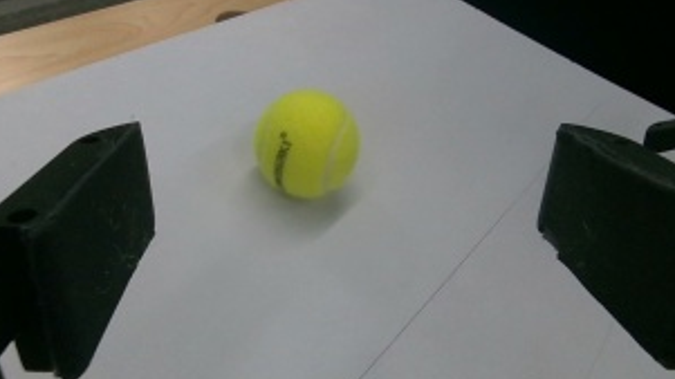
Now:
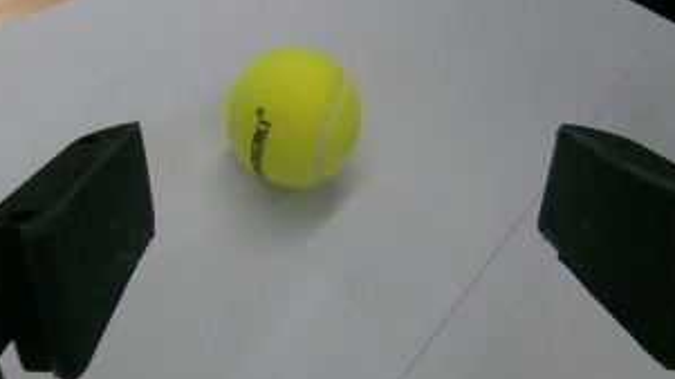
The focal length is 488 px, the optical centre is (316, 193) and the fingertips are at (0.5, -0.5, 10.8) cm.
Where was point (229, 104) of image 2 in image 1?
[258, 130]
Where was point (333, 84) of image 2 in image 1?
[338, 116]
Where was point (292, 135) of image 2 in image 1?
[307, 153]
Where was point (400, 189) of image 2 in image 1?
[392, 204]
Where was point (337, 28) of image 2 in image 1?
[341, 80]
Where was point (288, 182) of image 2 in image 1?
[301, 193]
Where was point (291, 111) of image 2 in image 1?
[307, 135]
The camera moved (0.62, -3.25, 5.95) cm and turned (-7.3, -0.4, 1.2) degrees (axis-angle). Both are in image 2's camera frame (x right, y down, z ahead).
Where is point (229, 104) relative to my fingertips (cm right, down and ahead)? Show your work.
Same point in image 1: (258, 130)
Lens distortion: small
Without the rotation = (258, 130) rotated by (7.3, 0.4, -1.2) degrees = (258, 67)
Shift in y = 67 - 104 = -37 px
Pixels from centre = 67 - 193 = -126 px
Depth = (focal length * move down - pixels from centre * move ahead) / shift = (488 * (-3.25) - (-126) * 5.95) / (-37) = (-1586 - (-749.7)) / (-37) = -836.3 / (-37) = 22.6 cm
Right of the camera = (x - centre x) * depth / focal length = (229 - 316) * 22.6 / 488 = -4.0 cm
Down from the camera = (y - centre y) * depth / focal length = (104 - 193) * 22.6 / 488 = -4.1 cm
Offset = (right, down, depth) - fingertips = (-4.0, -4.1, 22.6) - (0.5, -0.5, 10.8) = (-4.5, -3.6, 11.8) cm
Would the fingertips close on that exact spot? no
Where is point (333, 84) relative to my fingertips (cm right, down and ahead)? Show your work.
Same point in image 1: (338, 116)
Lens distortion: small
Without the rotation = (338, 116) rotated by (7.3, 0.4, -1.2) degrees = (340, 50)
Shift in y = 50 - 84 = -34 px
Pixels from centre = 50 - 193 = -143 px
Depth = (focal length * move down - pixels from centre * move ahead) / shift = (488 * (-3.25) - (-143) * 5.95) / (-34) = (-1586 - (-850.85)) / (-34) = -735.15 / (-34) = 21.6 cm
Right of the camera = (x - centre x) * depth / focal length = (333 - 316) * 21.6 / 488 = 0.8 cm
Down from the camera = (y - centre y) * depth / focal length = (84 - 193) * 21.6 / 488 = -4.8 cm
Offset = (right, down, depth) - fingertips = (0.8, -4.8, 21.6) - (0.5, -0.5, 10.8) = (0.3, -4.3, 10.8) cm
Would the fingertips close on that exact spot? no
